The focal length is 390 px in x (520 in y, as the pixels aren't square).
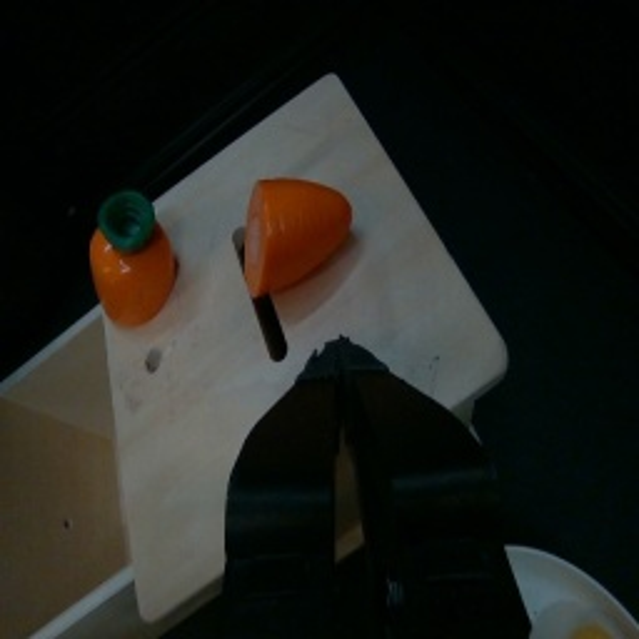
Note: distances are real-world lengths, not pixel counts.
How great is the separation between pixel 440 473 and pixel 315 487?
0.02 metres

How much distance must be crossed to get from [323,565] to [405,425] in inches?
1.17

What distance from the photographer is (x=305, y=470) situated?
76 millimetres

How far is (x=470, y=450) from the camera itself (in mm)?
78

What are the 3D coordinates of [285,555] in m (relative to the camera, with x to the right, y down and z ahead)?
(-0.006, 0.032, 0.071)

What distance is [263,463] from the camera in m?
0.08

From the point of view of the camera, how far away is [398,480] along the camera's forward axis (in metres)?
0.07

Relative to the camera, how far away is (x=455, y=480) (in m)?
0.07

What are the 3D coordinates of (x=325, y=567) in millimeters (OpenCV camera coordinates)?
(1, 34, 71)

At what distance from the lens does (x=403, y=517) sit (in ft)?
0.23

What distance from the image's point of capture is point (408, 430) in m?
0.09

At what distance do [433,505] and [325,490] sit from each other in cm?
2.0

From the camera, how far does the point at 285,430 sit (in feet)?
0.29
